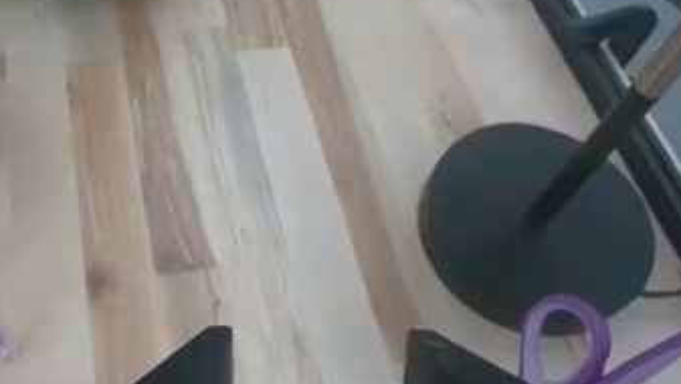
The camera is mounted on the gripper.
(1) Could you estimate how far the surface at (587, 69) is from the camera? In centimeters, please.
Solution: 55.7 cm.
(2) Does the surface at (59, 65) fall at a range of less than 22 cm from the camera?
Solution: No.
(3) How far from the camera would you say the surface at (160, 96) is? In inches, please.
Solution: 18.9 in.
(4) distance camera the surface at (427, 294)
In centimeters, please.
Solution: 43.1 cm.
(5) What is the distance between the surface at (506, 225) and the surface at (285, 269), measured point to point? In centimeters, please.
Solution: 14.6 cm.
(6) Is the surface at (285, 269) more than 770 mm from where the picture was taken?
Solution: No.
